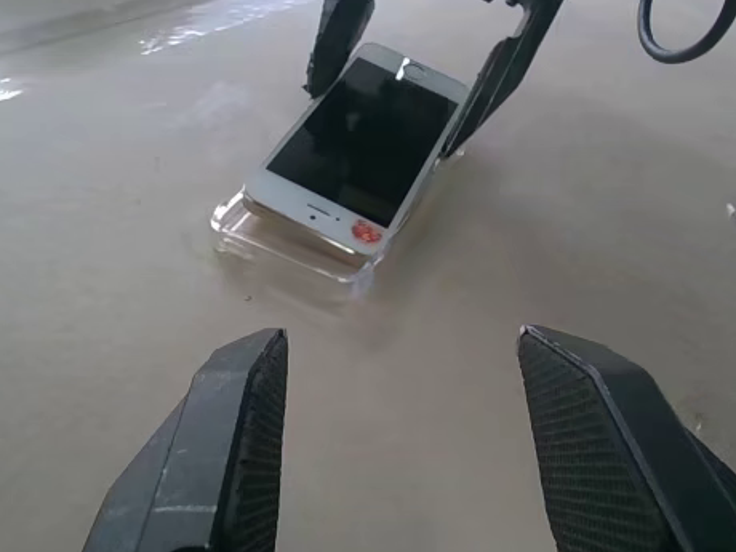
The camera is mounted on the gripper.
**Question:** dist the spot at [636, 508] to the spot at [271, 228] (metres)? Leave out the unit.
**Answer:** 0.174

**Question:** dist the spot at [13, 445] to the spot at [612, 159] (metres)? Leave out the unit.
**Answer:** 0.259

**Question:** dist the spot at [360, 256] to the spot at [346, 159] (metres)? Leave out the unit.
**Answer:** 0.047

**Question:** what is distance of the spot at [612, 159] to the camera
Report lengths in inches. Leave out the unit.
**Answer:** 11.4

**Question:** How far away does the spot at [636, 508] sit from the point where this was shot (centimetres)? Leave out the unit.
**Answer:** 6.3

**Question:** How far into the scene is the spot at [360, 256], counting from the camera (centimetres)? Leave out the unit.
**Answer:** 21.1

